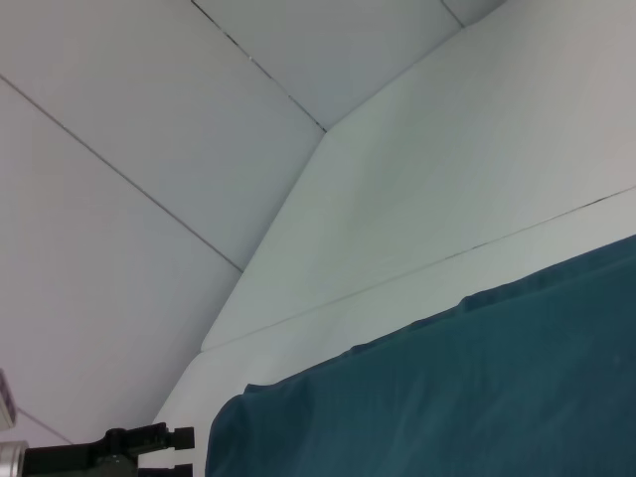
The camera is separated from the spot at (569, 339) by 36.6 centimetres.
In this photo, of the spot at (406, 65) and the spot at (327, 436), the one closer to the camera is the spot at (327, 436).
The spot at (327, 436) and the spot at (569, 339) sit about 24.2 centimetres from each other.
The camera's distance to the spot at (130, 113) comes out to 108.6 centimetres.
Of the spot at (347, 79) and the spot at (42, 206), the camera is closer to the spot at (42, 206).
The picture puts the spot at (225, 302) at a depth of 109.7 centimetres.
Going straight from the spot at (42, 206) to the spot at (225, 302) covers 34.2 centimetres.
